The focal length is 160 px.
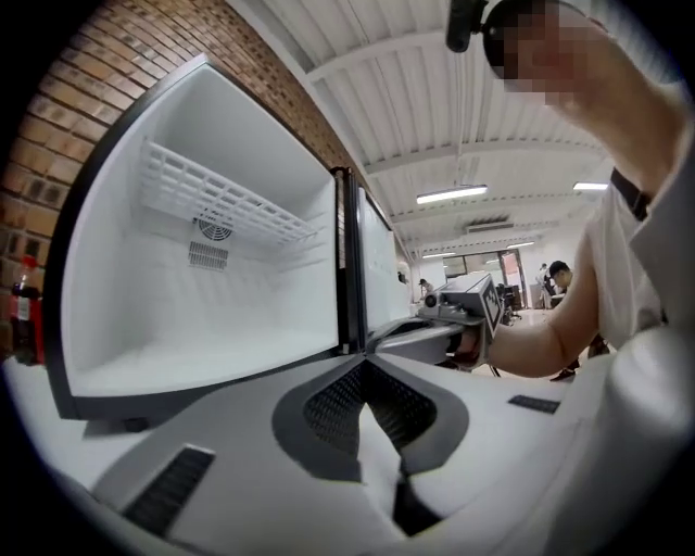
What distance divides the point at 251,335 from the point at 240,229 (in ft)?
0.744

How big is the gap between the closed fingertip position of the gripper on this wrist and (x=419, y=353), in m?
0.072

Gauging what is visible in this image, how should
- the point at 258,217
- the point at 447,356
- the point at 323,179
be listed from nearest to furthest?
the point at 447,356
the point at 258,217
the point at 323,179

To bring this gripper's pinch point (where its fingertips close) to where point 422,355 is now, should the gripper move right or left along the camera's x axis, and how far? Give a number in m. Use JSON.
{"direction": "right", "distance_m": 0.061}

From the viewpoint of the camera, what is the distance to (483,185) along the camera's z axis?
2.107 meters

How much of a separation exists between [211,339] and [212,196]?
0.820 ft

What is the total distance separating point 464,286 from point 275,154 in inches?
15.12

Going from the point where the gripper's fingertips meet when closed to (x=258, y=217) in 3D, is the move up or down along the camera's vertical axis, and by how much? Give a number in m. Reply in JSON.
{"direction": "up", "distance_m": 0.152}

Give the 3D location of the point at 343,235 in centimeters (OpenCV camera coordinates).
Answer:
(-2.8, -10.9, 41.0)

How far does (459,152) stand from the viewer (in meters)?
1.616

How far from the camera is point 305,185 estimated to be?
1.101ft

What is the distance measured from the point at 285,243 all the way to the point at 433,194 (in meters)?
2.928

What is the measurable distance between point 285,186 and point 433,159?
7.748 ft

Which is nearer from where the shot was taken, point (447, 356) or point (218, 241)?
point (447, 356)

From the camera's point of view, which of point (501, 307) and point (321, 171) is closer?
point (501, 307)

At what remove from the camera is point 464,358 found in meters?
0.173

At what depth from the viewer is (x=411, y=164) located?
1.944 metres

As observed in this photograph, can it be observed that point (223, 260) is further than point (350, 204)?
No

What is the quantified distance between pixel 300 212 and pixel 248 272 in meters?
0.206

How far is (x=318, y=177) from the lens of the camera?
12.63 inches

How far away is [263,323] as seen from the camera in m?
0.349

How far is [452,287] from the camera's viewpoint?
22.0cm

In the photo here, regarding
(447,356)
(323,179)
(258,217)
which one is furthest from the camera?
(323,179)

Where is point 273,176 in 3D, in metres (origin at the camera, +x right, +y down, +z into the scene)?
(-0.172, -0.213, 0.293)

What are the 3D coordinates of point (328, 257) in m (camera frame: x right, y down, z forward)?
(-0.066, -0.050, 0.408)

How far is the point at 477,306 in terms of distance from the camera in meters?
0.172

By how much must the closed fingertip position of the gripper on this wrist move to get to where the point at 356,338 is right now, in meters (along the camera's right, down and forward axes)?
(-0.004, 0.079, 0.237)
